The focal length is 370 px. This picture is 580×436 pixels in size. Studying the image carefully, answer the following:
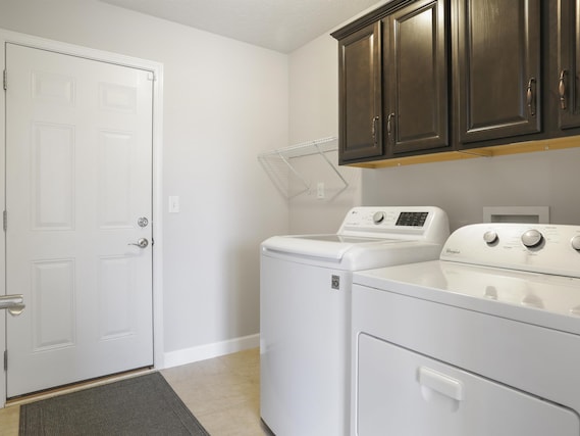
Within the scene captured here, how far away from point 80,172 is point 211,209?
2.91 feet

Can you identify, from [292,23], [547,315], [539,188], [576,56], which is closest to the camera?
[547,315]

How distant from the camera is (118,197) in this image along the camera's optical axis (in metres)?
2.48

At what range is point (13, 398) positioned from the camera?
2.21 metres

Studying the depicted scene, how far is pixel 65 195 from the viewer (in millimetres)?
2325

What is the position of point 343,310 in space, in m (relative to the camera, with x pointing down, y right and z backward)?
(0.35, 0.20, -1.38)

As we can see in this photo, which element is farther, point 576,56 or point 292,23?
point 292,23

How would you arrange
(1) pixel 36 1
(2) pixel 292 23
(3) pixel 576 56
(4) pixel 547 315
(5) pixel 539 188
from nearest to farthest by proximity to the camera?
(4) pixel 547 315, (3) pixel 576 56, (5) pixel 539 188, (1) pixel 36 1, (2) pixel 292 23

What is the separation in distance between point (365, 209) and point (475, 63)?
94 centimetres

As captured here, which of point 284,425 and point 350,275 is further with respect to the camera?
point 284,425

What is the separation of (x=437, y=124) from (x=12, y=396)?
2.73 meters

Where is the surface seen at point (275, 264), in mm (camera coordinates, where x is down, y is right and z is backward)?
(219, -65, -1739)

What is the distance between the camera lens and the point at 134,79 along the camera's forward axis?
253cm

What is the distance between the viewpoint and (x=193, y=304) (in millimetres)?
2775

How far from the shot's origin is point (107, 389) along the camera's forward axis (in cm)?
232

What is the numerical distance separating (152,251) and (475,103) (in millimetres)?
2158

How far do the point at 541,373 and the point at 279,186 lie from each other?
99.5 inches

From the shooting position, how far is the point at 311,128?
2906 millimetres

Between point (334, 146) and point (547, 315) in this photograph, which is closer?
point (547, 315)

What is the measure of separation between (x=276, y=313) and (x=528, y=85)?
1368mm

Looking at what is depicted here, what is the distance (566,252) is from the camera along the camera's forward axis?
1241 millimetres

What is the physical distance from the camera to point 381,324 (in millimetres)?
1217

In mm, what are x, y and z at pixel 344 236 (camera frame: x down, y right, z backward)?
(101, 300, -2043)
